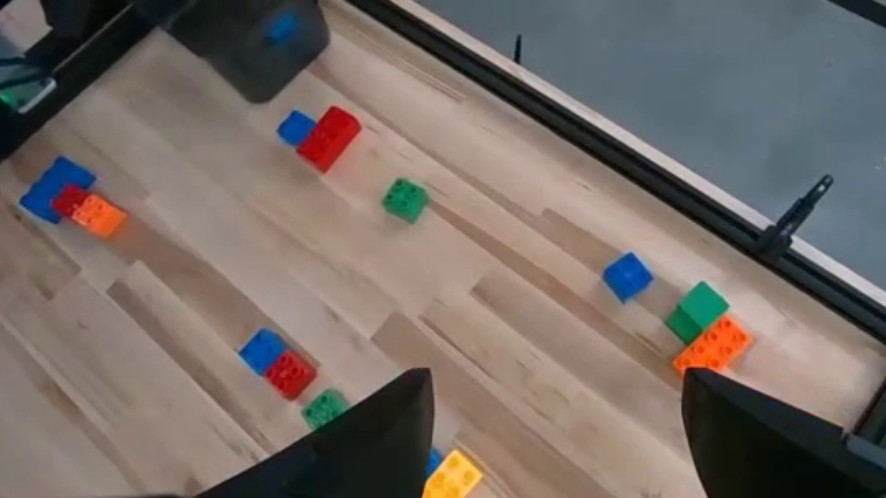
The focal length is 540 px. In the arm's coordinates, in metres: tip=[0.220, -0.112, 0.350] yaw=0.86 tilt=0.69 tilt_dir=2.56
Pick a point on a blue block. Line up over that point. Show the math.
Blue block: at (266, 345)
Spot straight below the gripper: (573, 457)
Gap right in the picture: about -0.271 m
Gap up in the picture: about 0.095 m
Picture right, in the arm's axes = (cos(yaw), sin(yaw)) = (cos(0.86), sin(0.86)) = (0.652, 0.758)
Picture up, in the arm's axes = (-sin(yaw), cos(yaw)) = (-0.758, 0.652)
Move = gap right * picture right + gap up * picture up = -0.271 * (0.652, 0.758) + 0.095 * (-0.758, 0.652) = (-0.249, -0.143) m
Target = tip + move = (0.220, -0.112) + (-0.249, -0.143) = (-0.029, -0.255) m
Distance to move = sqrt((-0.249)^2 + (-0.143)^2) = 0.287 m
Lined up already (within 0.02 m)? 0.287 >= 0.02, so no
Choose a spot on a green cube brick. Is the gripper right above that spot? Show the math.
Green cube brick: at (406, 200)
Spot straight below the gripper: (573, 457)
Gap right in the picture: about -0.150 m
Gap up in the picture: about 0.235 m
Picture right, in the arm's axes = (cos(yaw), sin(yaw)) = (cos(0.86), sin(0.86)) = (0.652, 0.758)
Picture up, in the arm's axes = (-sin(yaw), cos(yaw)) = (-0.758, 0.652)
Move = gap right * picture right + gap up * picture up = -0.150 * (0.652, 0.758) + 0.235 * (-0.758, 0.652) = (-0.276, 0.040) m
Target = tip + move = (0.220, -0.112) + (-0.276, 0.040) = (-0.056, -0.072) m
Distance to move = sqrt((-0.276)^2 + 0.040^2) = 0.279 m
Lined up (within 0.02 m)? 0.279 >= 0.02, so no
